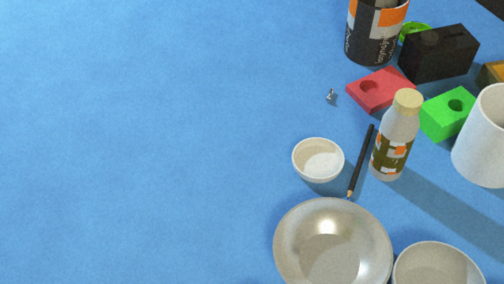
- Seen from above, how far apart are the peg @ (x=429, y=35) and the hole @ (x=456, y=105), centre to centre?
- 0.110 m
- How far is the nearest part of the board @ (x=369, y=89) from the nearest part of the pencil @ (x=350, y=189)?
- 0.021 m
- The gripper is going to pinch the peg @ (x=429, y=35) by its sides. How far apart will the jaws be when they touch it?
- 0.026 m
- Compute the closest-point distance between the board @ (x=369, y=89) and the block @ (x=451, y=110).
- 0.040 m
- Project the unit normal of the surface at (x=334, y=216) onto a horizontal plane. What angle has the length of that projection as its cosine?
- 42 deg
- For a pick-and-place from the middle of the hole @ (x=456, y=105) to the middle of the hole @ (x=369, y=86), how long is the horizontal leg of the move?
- 0.120 m
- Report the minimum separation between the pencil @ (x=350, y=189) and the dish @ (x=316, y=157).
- 0.015 m
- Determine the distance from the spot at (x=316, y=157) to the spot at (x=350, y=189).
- 0.065 m
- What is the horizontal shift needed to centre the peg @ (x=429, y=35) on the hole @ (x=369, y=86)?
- 0.098 m
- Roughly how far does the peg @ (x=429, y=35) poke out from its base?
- 0.008 m
